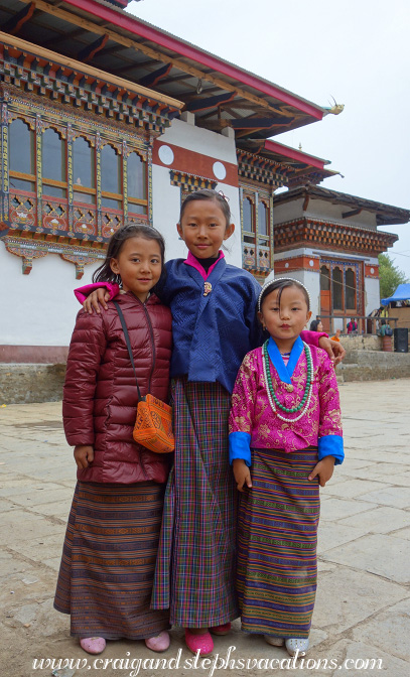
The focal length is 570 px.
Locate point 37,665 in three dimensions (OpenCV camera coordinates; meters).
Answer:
(-0.51, 1.00, 1.75)

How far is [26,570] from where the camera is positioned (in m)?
2.50

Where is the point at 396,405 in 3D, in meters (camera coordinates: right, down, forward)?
(3.31, 1.16, 9.88)

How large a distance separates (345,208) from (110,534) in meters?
19.2

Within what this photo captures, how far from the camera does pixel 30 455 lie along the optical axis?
5266 mm

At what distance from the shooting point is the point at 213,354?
77.8 inches

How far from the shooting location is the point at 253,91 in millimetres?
12633

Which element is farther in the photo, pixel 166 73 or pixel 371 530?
pixel 166 73

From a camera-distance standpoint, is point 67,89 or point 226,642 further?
point 67,89

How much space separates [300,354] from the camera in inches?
79.4

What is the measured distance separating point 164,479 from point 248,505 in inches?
11.9

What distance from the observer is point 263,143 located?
14.2 m

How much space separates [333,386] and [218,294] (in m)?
0.52

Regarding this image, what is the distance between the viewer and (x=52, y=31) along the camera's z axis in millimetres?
10305

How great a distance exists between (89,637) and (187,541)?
444 mm

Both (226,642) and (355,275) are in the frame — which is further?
(355,275)

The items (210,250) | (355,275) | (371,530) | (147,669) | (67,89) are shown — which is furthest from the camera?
(355,275)

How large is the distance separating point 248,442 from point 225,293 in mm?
541

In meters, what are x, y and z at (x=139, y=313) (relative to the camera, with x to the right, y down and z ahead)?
(-0.23, -0.09, 2.04)

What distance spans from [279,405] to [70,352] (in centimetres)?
75

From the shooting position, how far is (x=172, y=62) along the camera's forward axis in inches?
439

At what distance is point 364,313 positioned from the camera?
66.4 feet

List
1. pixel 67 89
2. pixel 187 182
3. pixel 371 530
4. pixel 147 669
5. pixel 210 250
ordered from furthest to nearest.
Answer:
pixel 187 182
pixel 67 89
pixel 371 530
pixel 210 250
pixel 147 669
